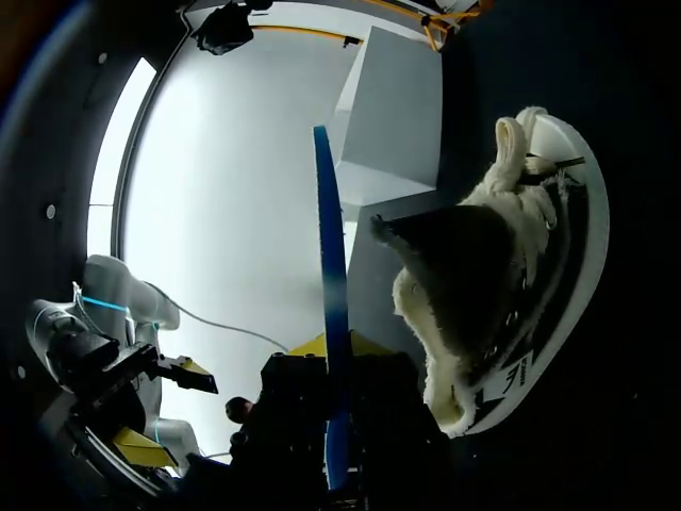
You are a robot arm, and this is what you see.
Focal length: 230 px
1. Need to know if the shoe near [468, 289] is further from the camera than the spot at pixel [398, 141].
No.
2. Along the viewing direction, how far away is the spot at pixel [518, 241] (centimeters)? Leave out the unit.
7.4
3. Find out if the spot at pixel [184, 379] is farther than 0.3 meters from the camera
No.
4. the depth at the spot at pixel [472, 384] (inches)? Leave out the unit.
3.3
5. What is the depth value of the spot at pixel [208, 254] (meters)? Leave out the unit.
1.464
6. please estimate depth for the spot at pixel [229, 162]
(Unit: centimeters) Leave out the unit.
137.8
